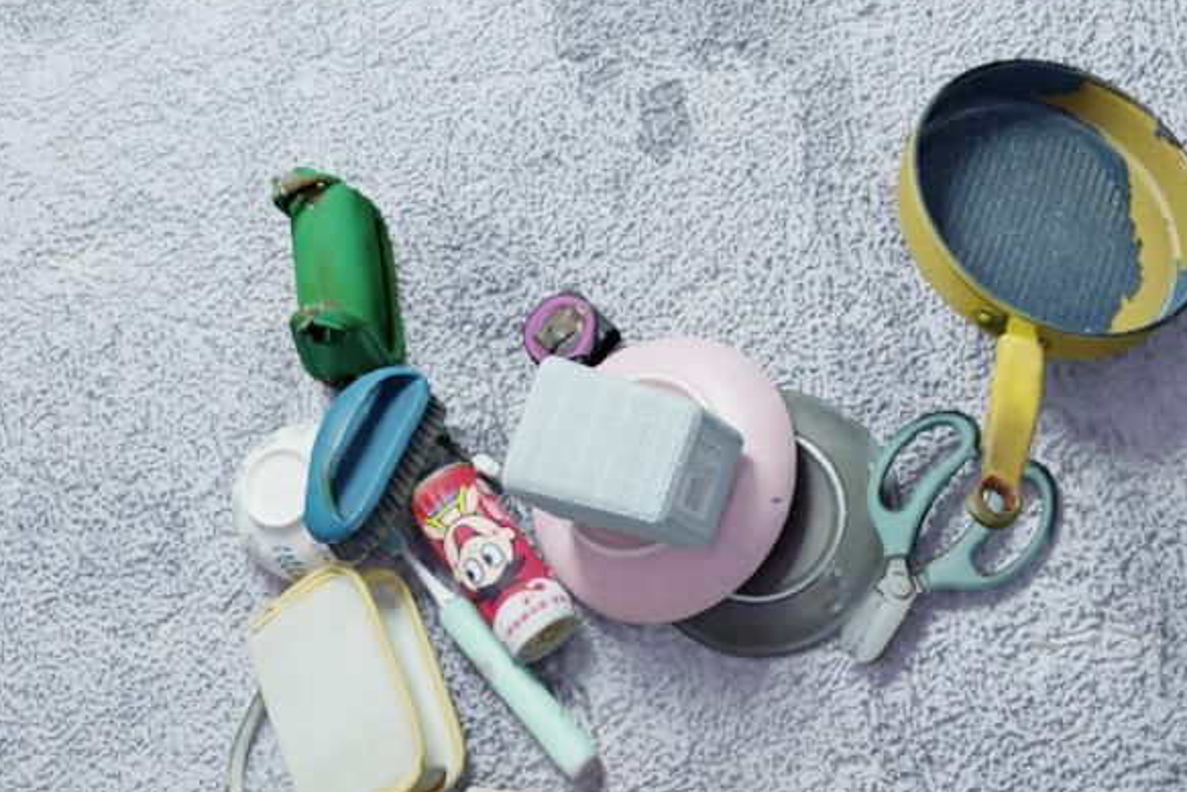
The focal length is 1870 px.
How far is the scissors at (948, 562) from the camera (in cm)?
115.3
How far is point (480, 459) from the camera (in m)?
1.289
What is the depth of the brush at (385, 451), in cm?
122.8
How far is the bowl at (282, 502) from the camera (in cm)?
128.0
